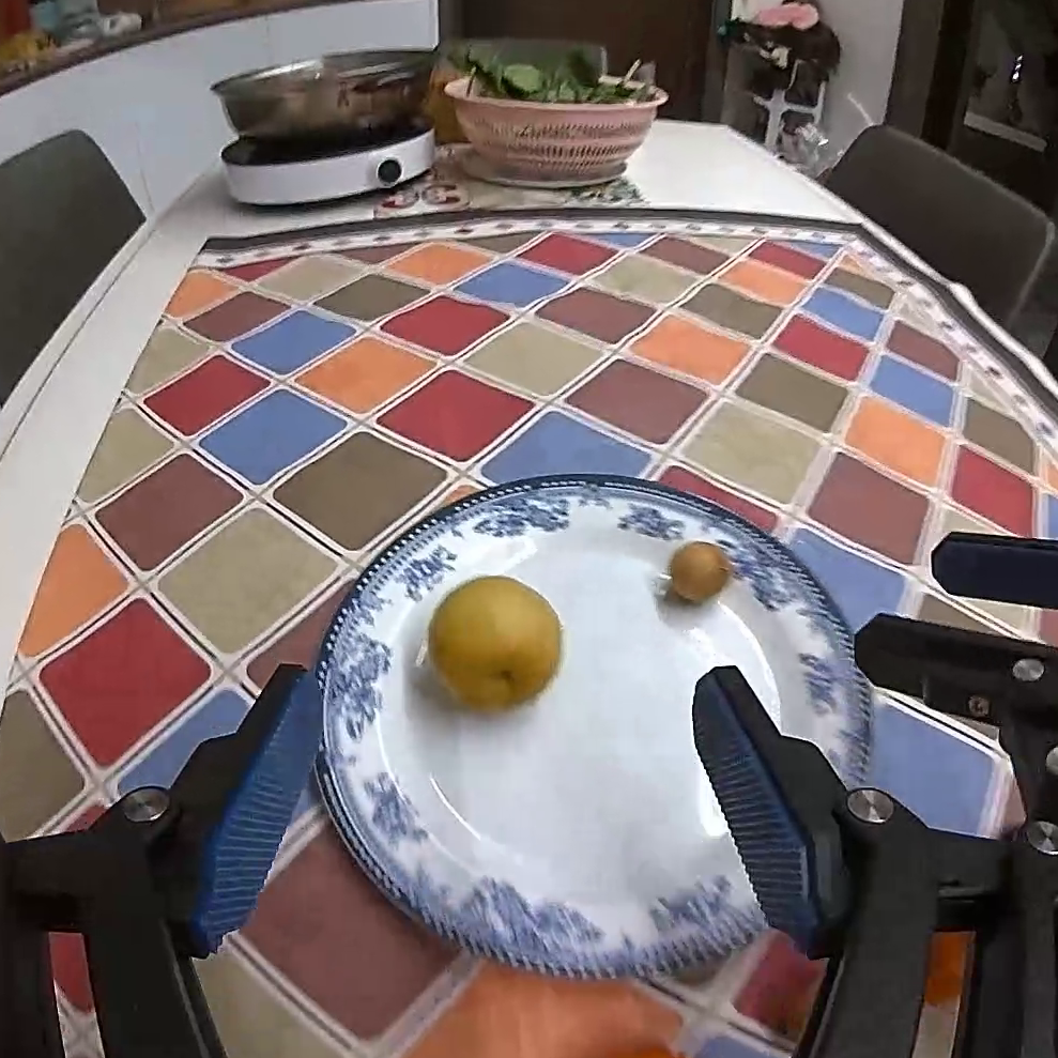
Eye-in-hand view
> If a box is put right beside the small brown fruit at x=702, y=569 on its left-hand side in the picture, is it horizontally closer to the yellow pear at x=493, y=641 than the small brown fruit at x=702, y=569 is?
yes
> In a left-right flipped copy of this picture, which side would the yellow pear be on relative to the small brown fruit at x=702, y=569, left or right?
right
